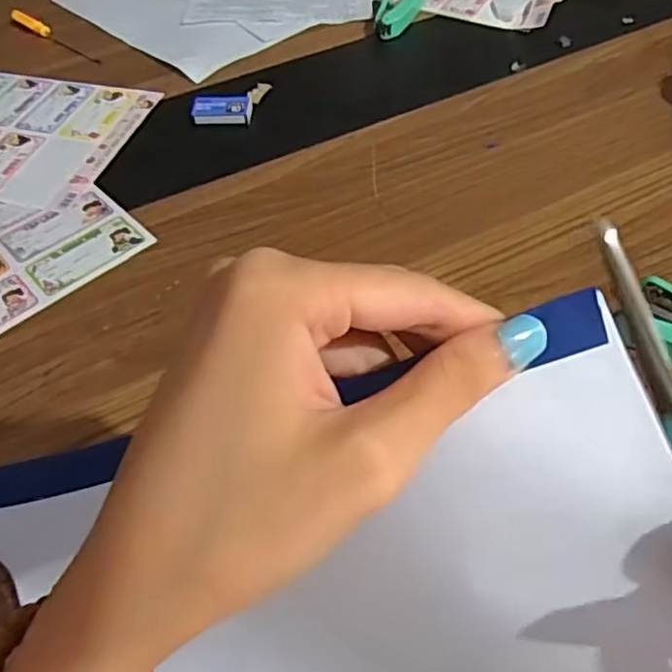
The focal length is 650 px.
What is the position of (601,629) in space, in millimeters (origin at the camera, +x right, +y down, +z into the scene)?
(71, 78, 180)

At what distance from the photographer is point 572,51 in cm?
63.0

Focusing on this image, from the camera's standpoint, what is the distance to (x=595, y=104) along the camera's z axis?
56.8 centimetres

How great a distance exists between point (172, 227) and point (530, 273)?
26.8cm

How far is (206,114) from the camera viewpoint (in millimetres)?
570

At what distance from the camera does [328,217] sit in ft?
1.607

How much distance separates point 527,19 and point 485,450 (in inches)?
25.01

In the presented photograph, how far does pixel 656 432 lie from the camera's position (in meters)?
0.159

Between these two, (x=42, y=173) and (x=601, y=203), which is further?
(x=42, y=173)

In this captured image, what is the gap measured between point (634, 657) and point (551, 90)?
20.73 inches

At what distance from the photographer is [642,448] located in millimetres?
160

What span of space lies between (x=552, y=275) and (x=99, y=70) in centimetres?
49.4

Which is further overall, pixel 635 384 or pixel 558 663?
pixel 558 663

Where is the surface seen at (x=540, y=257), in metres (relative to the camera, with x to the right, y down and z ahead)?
(0.146, -0.058, 0.461)

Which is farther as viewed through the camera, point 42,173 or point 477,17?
point 477,17

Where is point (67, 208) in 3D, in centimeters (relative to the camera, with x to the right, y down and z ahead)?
(-21.7, -10.4, 51.1)

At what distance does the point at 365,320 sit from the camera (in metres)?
0.146

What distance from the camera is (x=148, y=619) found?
0.130 meters

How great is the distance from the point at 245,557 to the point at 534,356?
3.14 inches

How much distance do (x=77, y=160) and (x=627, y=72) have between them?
51.3 cm

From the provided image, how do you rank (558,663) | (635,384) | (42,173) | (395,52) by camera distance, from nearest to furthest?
(635,384)
(558,663)
(42,173)
(395,52)

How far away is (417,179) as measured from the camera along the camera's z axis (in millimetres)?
519

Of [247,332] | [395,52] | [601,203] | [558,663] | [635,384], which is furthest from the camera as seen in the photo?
[395,52]
